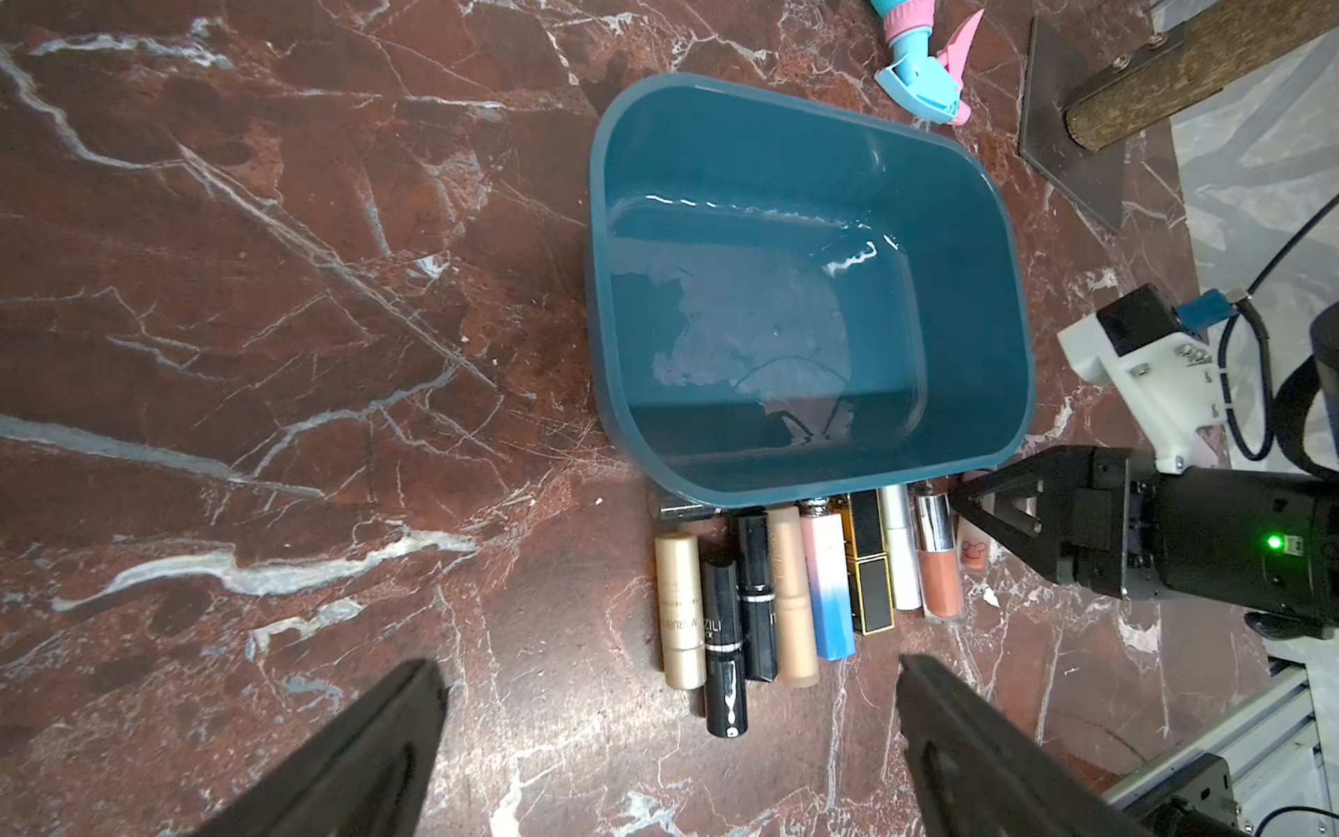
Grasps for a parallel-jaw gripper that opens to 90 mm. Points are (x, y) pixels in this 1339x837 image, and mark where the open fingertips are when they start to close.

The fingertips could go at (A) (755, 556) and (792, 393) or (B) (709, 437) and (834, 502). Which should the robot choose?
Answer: A

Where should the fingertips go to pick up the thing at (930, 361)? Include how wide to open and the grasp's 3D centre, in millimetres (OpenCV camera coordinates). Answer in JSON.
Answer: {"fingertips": [[833, 410], [848, 514]], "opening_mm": 49, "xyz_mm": [89, 22, 238]}

